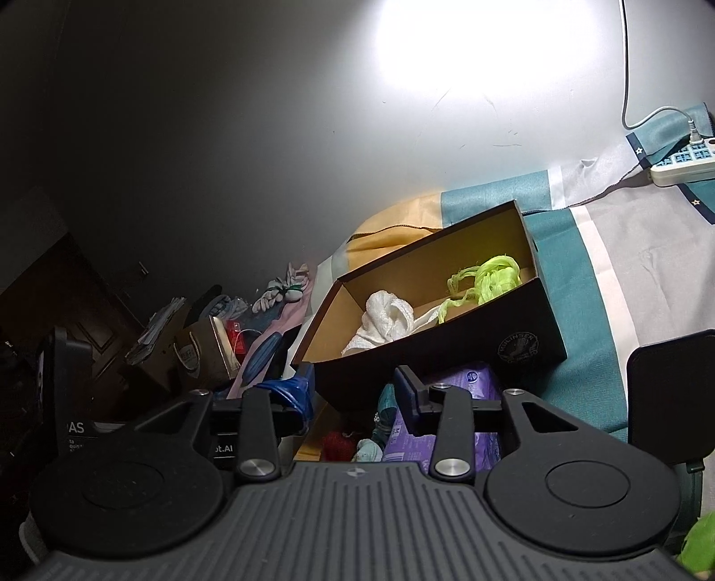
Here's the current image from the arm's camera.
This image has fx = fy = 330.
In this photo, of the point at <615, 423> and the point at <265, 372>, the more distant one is the point at <265, 372>.
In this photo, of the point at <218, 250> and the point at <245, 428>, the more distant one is the point at <218, 250>.
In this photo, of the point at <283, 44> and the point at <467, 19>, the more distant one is the point at <283, 44>.
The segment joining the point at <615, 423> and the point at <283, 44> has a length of 87.4 centimeters.
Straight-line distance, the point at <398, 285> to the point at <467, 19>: 52.1 centimeters.
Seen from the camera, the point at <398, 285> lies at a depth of 54.9 centimeters.
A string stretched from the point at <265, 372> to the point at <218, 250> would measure 60.0 centimeters.
